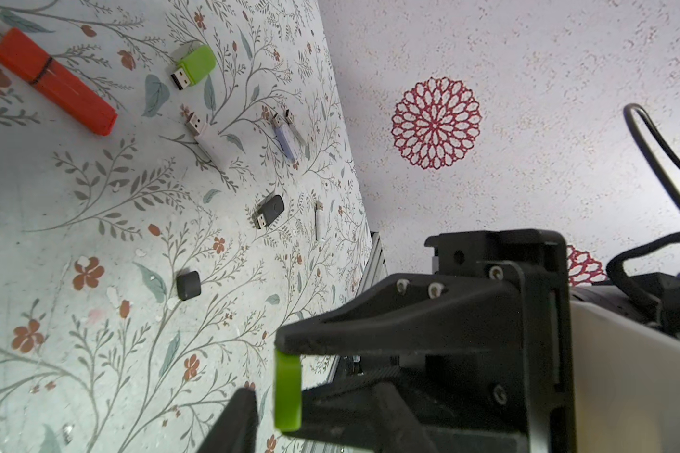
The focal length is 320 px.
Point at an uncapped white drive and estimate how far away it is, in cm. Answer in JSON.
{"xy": [208, 136], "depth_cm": 26.8}
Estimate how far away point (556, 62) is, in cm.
56.6
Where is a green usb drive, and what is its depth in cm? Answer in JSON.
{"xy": [193, 65], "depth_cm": 26.4}
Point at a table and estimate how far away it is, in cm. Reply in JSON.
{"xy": [33, 232], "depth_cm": 15.4}
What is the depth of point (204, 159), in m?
0.27
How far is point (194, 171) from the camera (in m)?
0.26
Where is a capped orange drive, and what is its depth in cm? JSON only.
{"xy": [53, 82], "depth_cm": 16.5}
